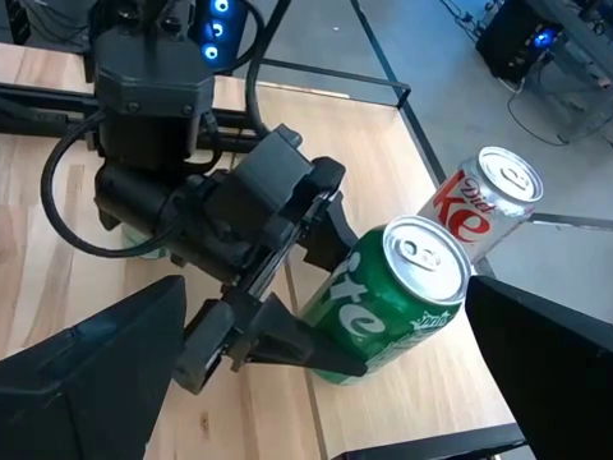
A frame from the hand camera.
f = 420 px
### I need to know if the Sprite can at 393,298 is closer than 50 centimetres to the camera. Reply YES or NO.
YES

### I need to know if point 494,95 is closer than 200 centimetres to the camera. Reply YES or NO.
NO

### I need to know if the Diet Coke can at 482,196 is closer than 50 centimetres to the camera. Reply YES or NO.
YES

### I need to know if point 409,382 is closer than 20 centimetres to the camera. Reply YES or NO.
NO

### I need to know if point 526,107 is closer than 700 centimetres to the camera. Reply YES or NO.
YES

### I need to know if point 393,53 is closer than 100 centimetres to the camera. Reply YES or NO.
NO

